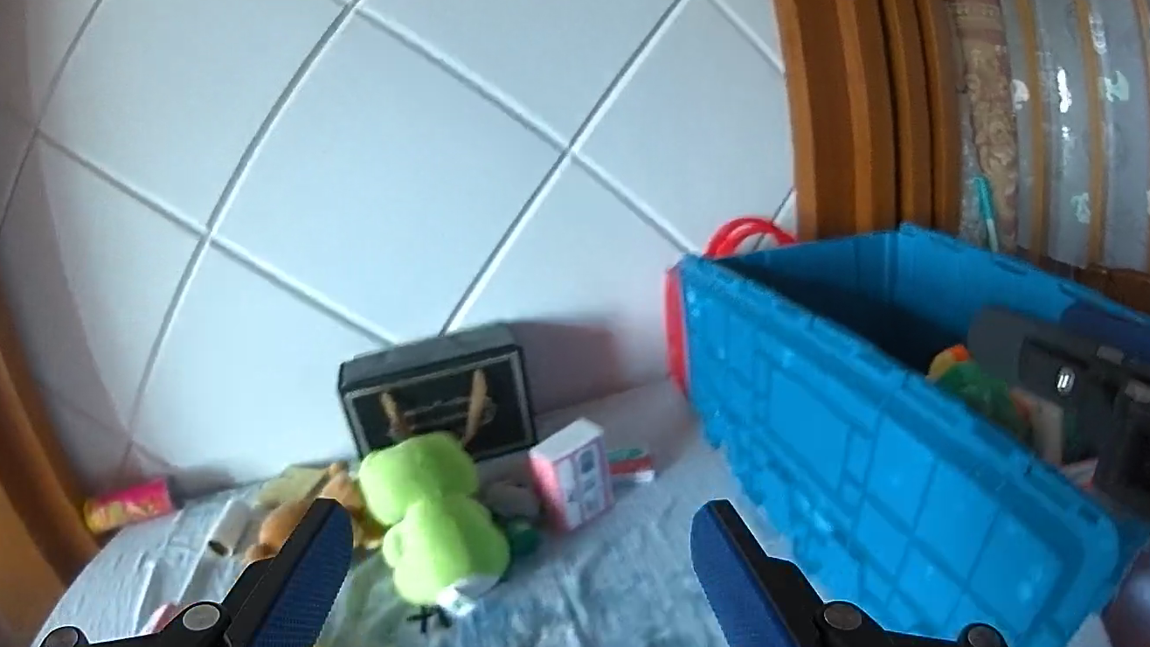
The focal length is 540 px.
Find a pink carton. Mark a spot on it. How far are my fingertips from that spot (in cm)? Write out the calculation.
Where the fingertips would meet: at (522, 501), depth ~ 13.1 cm
Pink carton: at (570, 463), depth ~ 63.2 cm
Forward = object depth - fingertip depth = 63.2 - 13.1 = 50.1 cm
Right of the fingertips ~ 5.5 cm
Down from the fingertips ~ 8.8 cm
Total distance = sqrt(forward**2 + right**2 + down**2) = sqrt(50.1**2 + 5.5**2 + 8.8**2) = 51.2 cm
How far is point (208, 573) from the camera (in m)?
0.654
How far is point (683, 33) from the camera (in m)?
0.799
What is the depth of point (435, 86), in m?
0.746
